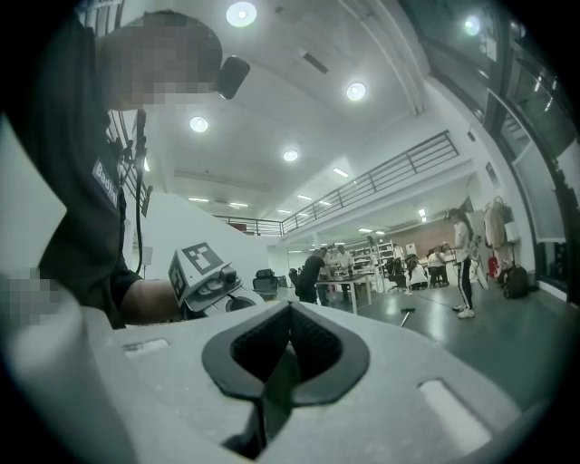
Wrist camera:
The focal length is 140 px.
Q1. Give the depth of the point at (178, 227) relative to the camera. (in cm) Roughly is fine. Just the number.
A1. 298

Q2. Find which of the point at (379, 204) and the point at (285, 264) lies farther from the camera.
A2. point at (285, 264)

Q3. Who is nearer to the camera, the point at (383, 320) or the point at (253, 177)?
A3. point at (383, 320)

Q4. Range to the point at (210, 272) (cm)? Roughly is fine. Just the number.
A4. 18

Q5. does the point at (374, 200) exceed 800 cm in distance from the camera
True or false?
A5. False

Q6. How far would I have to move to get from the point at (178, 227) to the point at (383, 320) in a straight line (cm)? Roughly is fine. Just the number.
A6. 490

